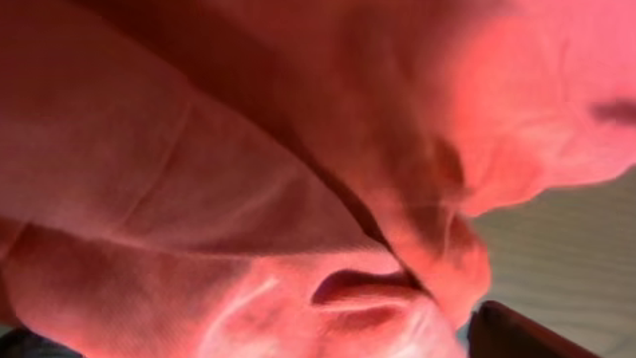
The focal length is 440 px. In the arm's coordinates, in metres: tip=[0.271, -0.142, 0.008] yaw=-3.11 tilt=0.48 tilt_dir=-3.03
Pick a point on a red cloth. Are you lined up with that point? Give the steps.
Red cloth: pixel (161, 137)
Where the gripper would land: (253, 299)
Gap right in the picture ≈ -0.016 m
Gap up in the picture ≈ 0.041 m
Picture right, in the arm's axes = (cos(yaw), sin(yaw)) = (cos(-3.11), sin(-3.11)) = (-1.000, -0.032)
Picture up, in the arm's axes = (-sin(yaw), cos(yaw)) = (0.032, -1.000)
Move = gap right * picture right + gap up * picture up = -0.016 * (-1.000, -0.032) + 0.041 * (0.032, -1.000) = (0.017, -0.040) m
Goal = tip + move = (0.271, -0.142) + (0.017, -0.040) = (0.288, -0.182) m
Distance to move = sqrt(0.017^2 + (-0.040)^2) = 0.043 m
Lined up (within 0.02 m)? 0.043 >= 0.02, so no
